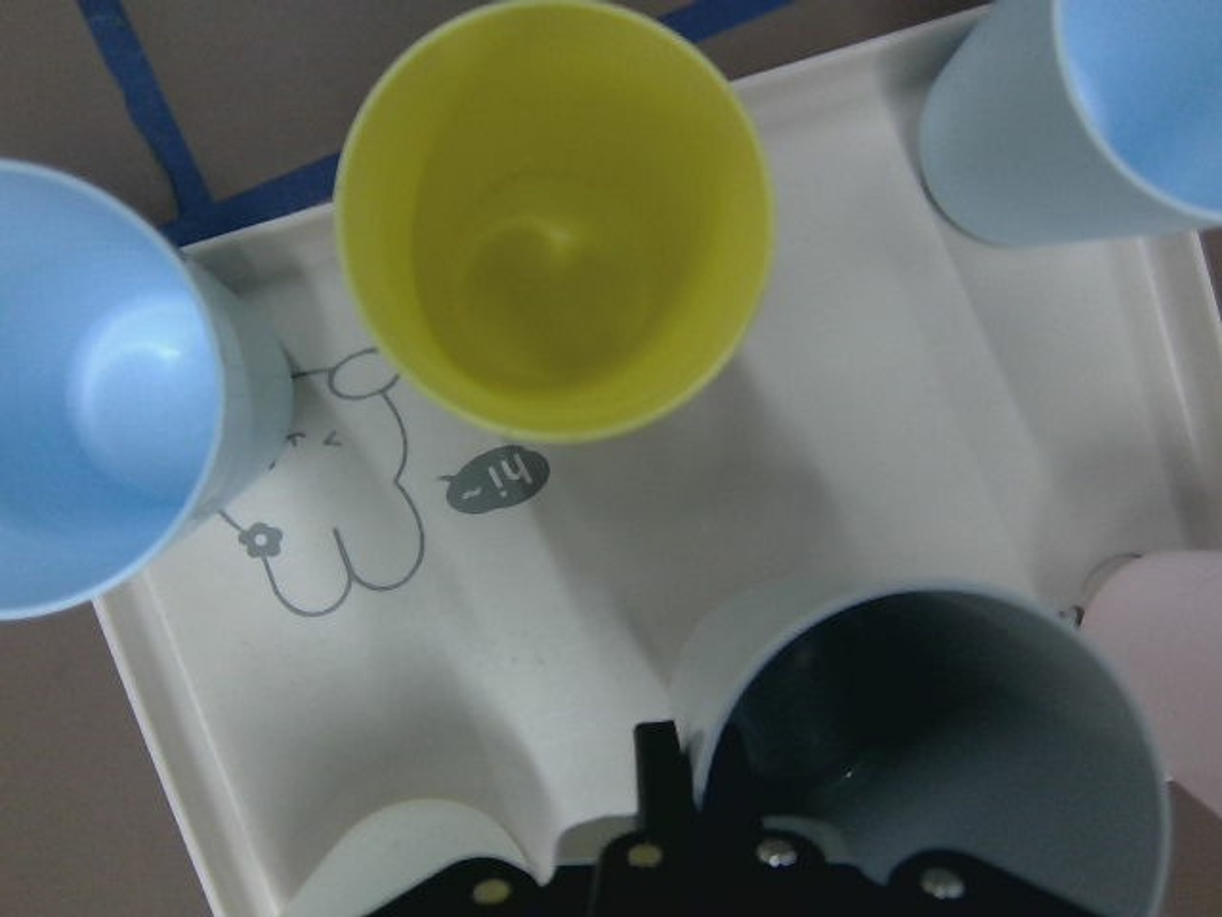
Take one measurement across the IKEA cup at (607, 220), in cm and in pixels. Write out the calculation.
True size ≈ 7.5 cm
Edge pixels: (337, 220), (770, 220)
Size in pixels = 770 - 337 = 433 px
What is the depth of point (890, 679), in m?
0.224
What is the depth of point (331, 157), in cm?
22.9
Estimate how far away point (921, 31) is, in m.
0.232
